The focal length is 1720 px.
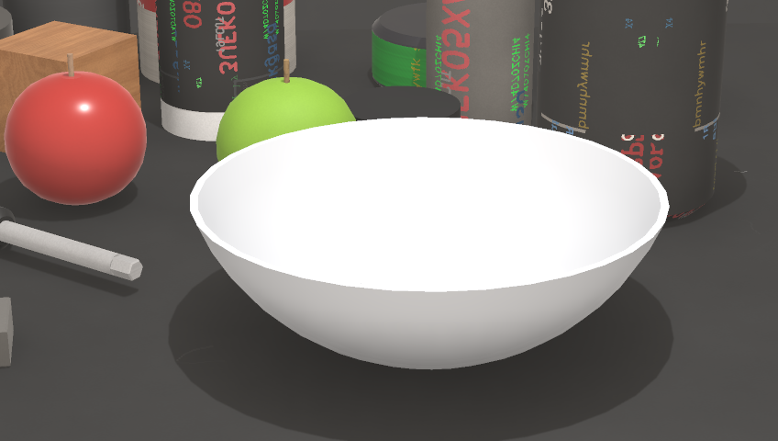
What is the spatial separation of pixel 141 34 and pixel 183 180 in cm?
17.2

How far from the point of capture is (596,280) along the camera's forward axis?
58.7cm

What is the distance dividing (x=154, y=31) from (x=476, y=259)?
0.31 m

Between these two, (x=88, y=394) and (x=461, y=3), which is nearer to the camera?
(x=88, y=394)

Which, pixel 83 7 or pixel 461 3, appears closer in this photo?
pixel 461 3

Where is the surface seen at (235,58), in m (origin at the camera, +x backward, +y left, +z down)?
(-0.845, 0.075, -0.079)

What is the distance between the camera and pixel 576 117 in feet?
2.43

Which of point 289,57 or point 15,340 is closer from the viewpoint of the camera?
point 15,340

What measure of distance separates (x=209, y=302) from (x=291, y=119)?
9.7 cm

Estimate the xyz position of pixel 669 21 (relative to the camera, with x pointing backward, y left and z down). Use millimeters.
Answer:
(-716, -116, -82)

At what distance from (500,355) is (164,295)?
15.3 cm

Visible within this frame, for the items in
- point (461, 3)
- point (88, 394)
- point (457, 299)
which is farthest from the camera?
point (461, 3)

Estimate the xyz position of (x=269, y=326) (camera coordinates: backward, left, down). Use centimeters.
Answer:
(-66.1, 4.6, 4.1)

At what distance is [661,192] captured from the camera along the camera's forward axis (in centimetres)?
64.6

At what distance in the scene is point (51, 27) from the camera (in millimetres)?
860

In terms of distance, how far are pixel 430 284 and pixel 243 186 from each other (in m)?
0.08

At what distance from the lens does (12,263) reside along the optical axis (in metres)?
0.72

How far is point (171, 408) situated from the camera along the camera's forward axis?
60.0 centimetres

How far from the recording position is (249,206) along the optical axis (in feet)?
2.24

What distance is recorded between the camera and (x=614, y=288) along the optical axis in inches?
24.02

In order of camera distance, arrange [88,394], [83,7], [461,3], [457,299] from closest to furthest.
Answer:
[457,299], [88,394], [461,3], [83,7]

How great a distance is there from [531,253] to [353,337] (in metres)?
0.13

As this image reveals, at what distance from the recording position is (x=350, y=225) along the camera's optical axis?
71.0cm
